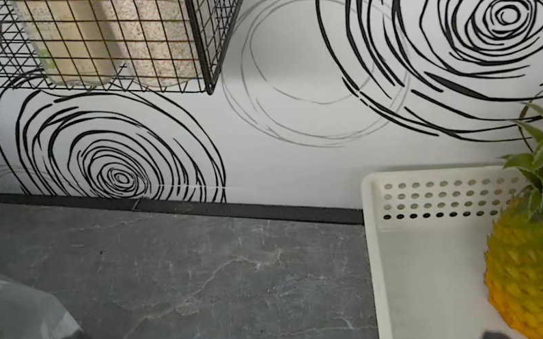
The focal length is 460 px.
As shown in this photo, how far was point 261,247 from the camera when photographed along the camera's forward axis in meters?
0.56

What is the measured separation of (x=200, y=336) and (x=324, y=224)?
18.0cm

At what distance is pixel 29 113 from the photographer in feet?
1.94

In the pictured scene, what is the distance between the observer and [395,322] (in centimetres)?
47.1

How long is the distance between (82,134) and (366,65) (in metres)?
0.37

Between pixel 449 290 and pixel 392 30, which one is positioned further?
pixel 449 290

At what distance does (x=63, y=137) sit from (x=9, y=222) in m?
0.13

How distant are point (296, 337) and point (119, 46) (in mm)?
329

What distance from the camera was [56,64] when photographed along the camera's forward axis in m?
0.28

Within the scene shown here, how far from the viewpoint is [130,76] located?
28.5cm

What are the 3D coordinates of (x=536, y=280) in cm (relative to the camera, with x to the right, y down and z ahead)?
(22.0, 8.3, 38.9)

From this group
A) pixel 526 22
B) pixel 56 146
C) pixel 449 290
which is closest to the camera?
pixel 526 22

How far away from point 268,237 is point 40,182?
35.1 cm

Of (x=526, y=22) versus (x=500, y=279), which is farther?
(x=500, y=279)

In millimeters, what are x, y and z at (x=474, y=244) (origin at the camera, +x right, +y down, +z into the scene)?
(223, 73, 513)

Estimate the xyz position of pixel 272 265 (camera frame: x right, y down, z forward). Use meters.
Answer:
(0.003, 0.097, 0.540)

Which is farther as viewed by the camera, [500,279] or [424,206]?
[424,206]

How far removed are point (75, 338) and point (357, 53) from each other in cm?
40.1

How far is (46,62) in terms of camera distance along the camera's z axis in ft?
0.93

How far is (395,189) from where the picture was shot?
19.75 inches

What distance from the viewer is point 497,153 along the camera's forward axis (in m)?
0.51

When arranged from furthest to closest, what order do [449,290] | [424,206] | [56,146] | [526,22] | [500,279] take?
[56,146]
[424,206]
[449,290]
[500,279]
[526,22]

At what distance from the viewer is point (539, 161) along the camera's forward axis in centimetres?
34.0
